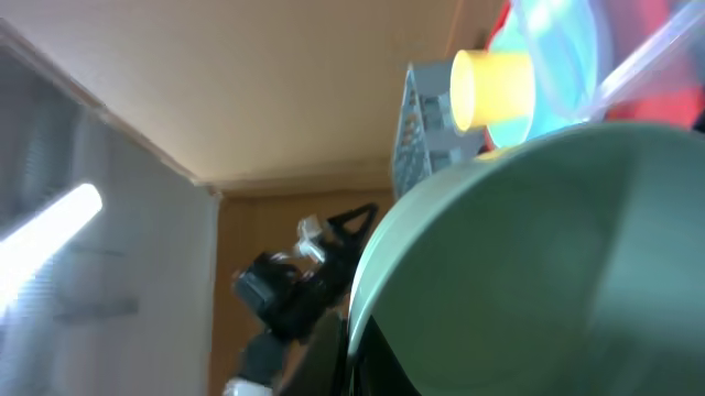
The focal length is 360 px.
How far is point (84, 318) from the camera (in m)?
1.816
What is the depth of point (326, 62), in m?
0.743
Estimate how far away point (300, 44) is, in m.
0.692
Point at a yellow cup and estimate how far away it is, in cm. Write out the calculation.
Position in the image: (492, 89)
Endpoints: (492, 52), (492, 122)
Size in the image = 122 − 52 = 70 px
Real size ≈ 6.5 cm
Depth = focal length × real size / size in the image = 360 × 6.5 / 70 = 33.4 cm
